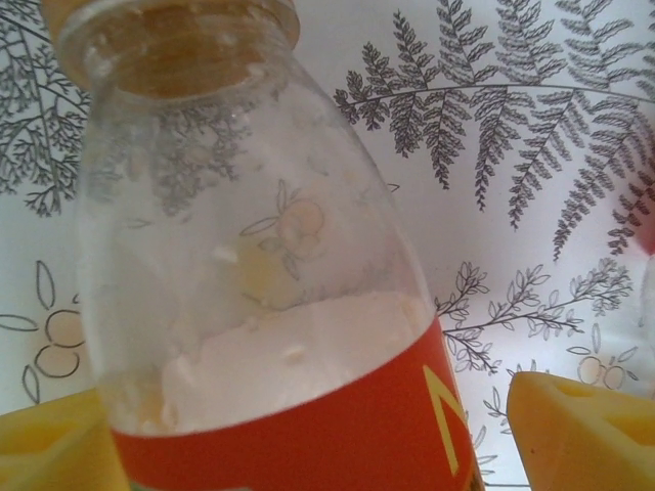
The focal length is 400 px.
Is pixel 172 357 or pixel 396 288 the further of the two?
pixel 396 288

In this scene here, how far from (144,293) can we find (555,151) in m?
0.119

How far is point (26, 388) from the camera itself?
9.1 centimetres

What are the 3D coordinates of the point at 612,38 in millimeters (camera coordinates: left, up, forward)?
(-85, 63, 120)

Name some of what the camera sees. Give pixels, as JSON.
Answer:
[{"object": "orange label", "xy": [297, 435]}]

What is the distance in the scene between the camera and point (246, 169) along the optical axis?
0.304 ft

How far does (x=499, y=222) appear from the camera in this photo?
0.379 ft

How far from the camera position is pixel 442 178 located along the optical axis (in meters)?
0.110

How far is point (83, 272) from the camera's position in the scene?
0.091 m

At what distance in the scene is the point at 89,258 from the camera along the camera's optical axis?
0.091 metres

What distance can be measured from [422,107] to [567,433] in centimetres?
8.2

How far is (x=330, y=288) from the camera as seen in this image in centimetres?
9.9

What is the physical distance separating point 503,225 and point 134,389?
0.340ft

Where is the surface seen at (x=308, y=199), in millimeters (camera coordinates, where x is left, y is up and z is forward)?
(6, 11, 98)

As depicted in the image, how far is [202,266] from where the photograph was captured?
0.088m

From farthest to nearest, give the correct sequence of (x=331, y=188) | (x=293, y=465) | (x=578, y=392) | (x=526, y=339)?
(x=526, y=339) > (x=331, y=188) > (x=578, y=392) > (x=293, y=465)

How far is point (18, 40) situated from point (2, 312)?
0.060m

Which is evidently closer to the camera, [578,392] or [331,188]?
[578,392]
